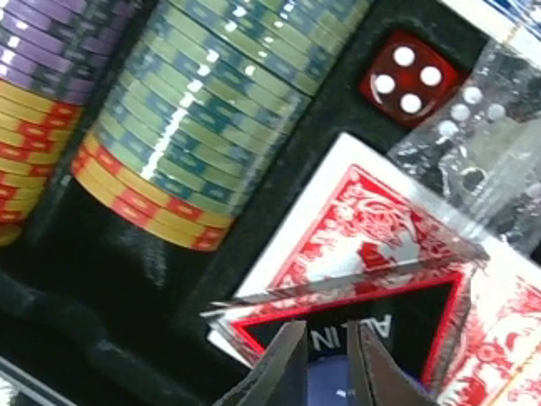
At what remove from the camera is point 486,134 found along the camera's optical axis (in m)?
0.144

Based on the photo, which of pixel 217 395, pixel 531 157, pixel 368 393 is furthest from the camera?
pixel 217 395

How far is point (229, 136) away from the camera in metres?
0.144

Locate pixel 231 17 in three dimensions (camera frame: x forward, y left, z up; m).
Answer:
(0.136, 0.007, 0.037)

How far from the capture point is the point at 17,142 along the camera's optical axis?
157mm

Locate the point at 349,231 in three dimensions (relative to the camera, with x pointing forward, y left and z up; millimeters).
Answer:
(160, -20, -7)

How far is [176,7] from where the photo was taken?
0.142 meters

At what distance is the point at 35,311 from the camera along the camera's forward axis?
0.534 feet

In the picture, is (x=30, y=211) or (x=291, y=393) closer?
(x=291, y=393)

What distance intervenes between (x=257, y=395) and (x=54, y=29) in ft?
0.309

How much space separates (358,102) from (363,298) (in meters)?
0.047

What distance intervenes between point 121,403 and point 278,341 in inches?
2.08

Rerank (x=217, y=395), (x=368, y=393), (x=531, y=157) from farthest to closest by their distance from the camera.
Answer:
(x=217, y=395), (x=531, y=157), (x=368, y=393)

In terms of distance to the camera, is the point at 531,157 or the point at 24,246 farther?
the point at 24,246

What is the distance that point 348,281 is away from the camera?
16.0cm

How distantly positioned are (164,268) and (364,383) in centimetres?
9.2

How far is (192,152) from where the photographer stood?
144mm

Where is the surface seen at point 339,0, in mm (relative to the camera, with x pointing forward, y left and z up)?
(138, -15, 41)

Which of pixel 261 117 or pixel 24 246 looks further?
pixel 24 246

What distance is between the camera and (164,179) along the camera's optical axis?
145mm

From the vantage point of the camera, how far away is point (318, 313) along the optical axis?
0.520ft

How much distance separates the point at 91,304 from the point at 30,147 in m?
0.041

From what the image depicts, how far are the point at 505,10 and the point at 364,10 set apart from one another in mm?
31
